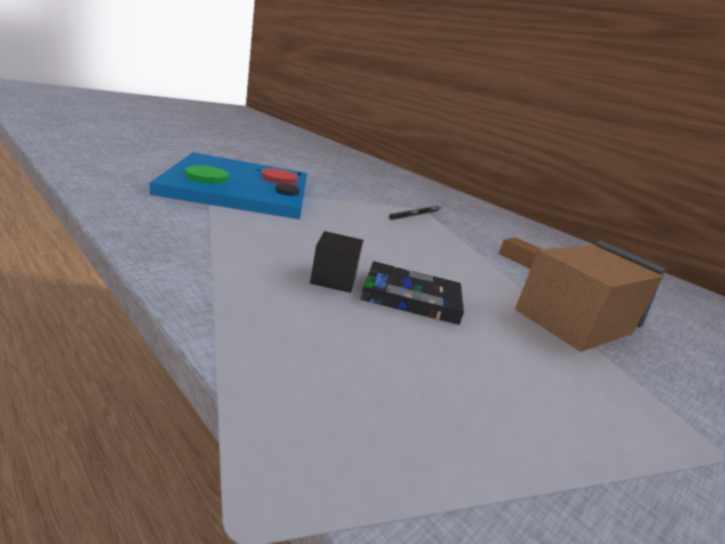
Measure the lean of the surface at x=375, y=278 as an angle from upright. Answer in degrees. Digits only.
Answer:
90
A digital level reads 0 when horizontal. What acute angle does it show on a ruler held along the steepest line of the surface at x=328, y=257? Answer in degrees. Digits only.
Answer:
90
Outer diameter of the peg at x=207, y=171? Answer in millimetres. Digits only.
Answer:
52
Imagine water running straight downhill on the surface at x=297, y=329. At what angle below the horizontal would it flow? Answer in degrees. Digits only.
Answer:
0
